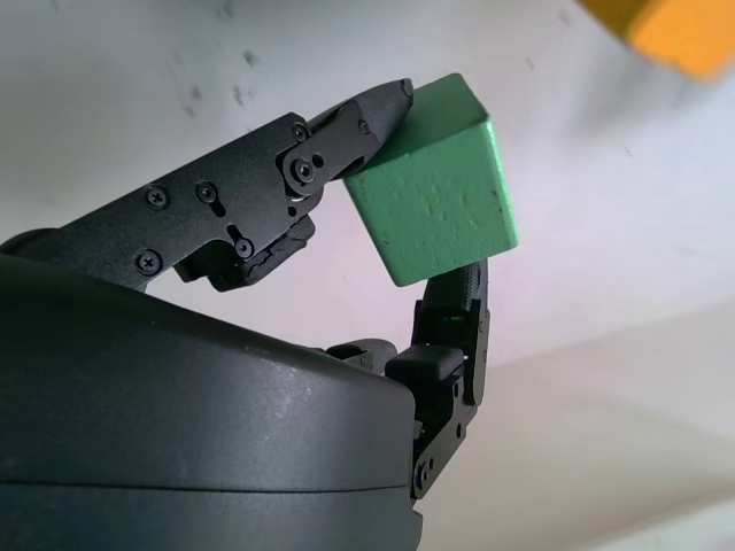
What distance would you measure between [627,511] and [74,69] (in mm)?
667

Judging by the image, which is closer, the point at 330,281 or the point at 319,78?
the point at 319,78

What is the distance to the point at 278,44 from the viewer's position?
0.626 ft

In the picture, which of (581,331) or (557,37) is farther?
(581,331)

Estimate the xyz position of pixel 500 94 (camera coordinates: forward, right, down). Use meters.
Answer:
(0.238, 0.065, -0.096)

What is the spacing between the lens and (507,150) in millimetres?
275

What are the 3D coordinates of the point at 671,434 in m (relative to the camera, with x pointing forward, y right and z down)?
(0.572, 0.376, 0.202)

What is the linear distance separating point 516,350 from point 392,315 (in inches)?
8.59

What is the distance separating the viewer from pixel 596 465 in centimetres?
55.9

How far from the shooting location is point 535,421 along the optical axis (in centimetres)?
56.9

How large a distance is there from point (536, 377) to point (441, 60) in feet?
1.551

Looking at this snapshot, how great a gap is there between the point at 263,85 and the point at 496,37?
0.364 ft

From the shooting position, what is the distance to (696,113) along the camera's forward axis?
28.7 cm

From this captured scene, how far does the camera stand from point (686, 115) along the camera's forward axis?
28.5 cm

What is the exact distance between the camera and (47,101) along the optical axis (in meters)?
0.188

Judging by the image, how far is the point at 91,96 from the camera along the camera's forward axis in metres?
0.191

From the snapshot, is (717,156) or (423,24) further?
(717,156)

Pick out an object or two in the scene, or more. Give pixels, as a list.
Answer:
- green block (440, 211)
